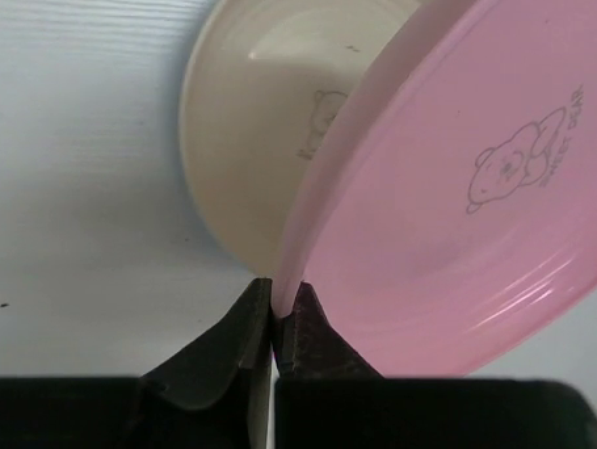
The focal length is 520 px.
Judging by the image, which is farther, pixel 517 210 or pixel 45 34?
pixel 45 34

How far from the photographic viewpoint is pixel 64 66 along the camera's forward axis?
262 millimetres

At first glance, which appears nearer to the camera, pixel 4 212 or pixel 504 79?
pixel 504 79

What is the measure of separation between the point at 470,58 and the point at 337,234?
5.8 cm

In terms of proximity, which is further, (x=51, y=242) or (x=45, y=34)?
(x=51, y=242)

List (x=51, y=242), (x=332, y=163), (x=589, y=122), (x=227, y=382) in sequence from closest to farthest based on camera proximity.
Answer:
(x=227, y=382) → (x=332, y=163) → (x=589, y=122) → (x=51, y=242)

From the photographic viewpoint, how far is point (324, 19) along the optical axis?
0.302 m

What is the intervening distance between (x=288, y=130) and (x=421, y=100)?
18.1cm

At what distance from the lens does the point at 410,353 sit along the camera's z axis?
0.211m

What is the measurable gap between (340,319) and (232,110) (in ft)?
0.524

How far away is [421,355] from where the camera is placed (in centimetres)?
21.4

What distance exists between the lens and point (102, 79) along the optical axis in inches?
10.65

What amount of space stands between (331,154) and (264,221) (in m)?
0.208

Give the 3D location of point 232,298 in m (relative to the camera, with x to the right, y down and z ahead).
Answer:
(-0.042, 0.048, 0.330)

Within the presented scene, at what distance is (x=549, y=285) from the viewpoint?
0.235m

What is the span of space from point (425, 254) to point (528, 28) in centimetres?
8.3

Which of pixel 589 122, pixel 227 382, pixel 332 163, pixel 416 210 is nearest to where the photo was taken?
pixel 227 382

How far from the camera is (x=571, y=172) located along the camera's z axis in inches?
8.04

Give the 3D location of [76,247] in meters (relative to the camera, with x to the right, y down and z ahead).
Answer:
(-0.123, 0.013, 0.286)

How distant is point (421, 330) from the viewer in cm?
21.3

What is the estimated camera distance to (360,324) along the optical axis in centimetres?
19.0

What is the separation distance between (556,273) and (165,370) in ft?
0.678

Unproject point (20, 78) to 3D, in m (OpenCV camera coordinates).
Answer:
(-0.138, -0.073, 0.257)
